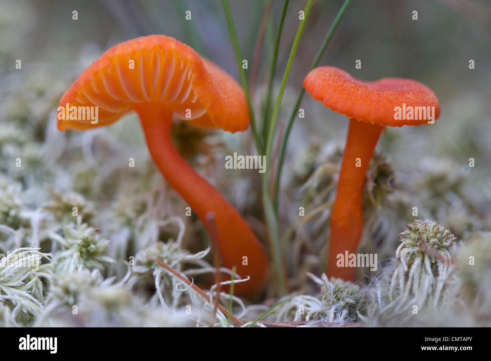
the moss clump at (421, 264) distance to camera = 70 millimeters
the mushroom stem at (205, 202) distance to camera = 81 millimeters
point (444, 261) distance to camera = 69 millimeters
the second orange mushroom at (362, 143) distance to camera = 75 millimeters
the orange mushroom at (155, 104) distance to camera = 78 millimeters
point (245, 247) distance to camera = 83 millimeters
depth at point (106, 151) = 108 millimeters
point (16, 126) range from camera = 106 millimeters
